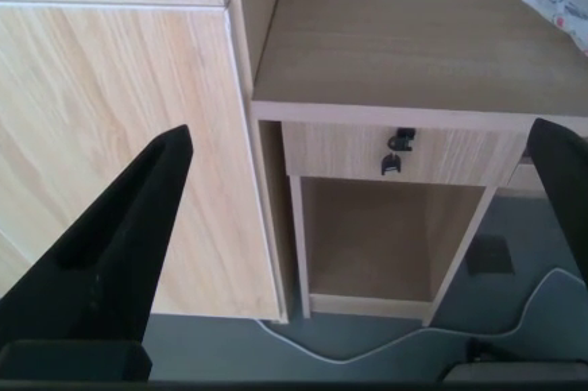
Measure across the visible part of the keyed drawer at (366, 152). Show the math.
Actual size ≈ 29.4 cm
Opposite edges: (285, 149), (518, 160)
Size in pixels = sqrt((518 - 285)^2 + (160 - 149)^2) = 233 px
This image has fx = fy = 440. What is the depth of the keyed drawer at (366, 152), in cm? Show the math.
Depth = focal length * actual size / size in pixels = 440 * 29.4 / 233 = 55.5 cm
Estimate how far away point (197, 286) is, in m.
0.862
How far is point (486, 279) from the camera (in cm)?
110.4
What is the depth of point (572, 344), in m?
1.012
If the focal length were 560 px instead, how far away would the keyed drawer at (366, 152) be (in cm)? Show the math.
Depth = focal length * actual size / size in pixels = 560 * 29.4 / 233 = 70.7 cm
